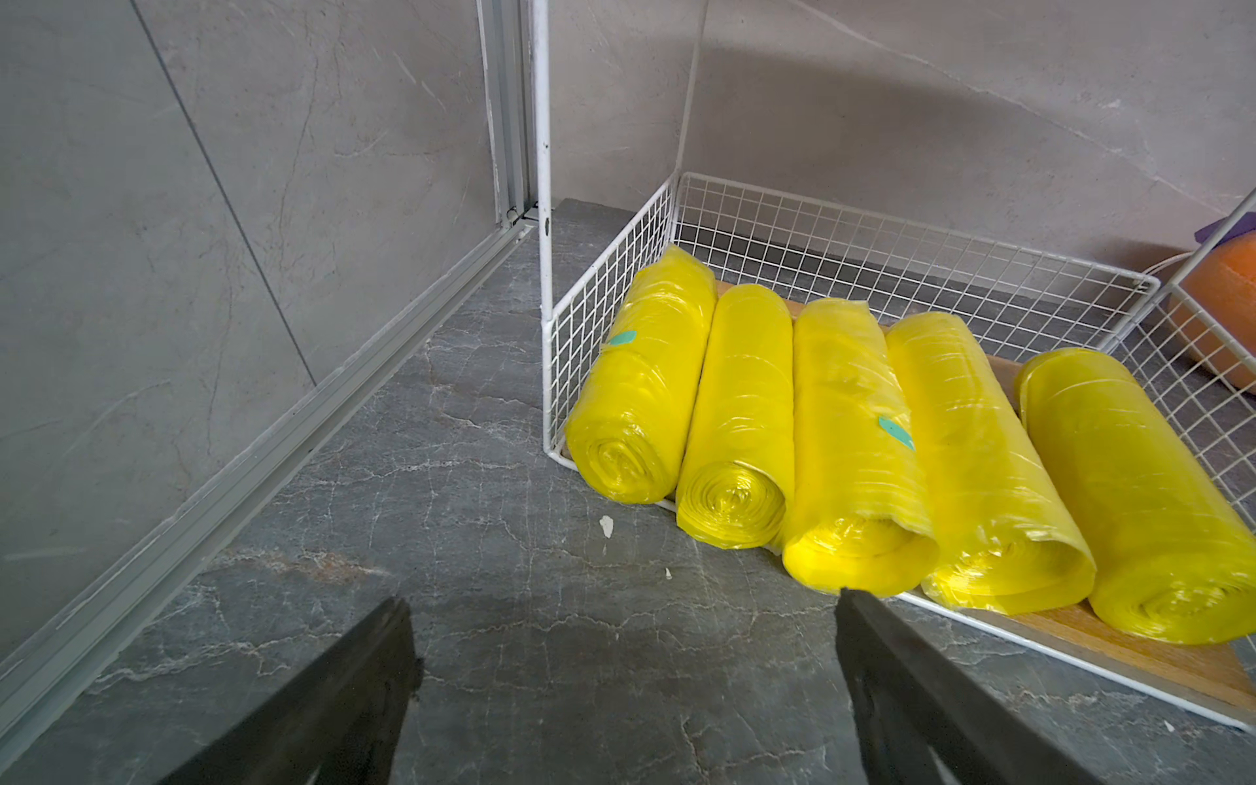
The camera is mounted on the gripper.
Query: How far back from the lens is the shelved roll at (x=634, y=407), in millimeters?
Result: About 176 millimeters from the camera.
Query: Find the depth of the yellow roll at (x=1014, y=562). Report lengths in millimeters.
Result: It's 168 millimeters away.
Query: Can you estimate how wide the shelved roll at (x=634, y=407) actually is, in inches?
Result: Maybe 1.9 inches.
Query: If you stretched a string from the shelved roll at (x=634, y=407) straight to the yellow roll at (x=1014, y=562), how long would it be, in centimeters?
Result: 15.6 centimeters
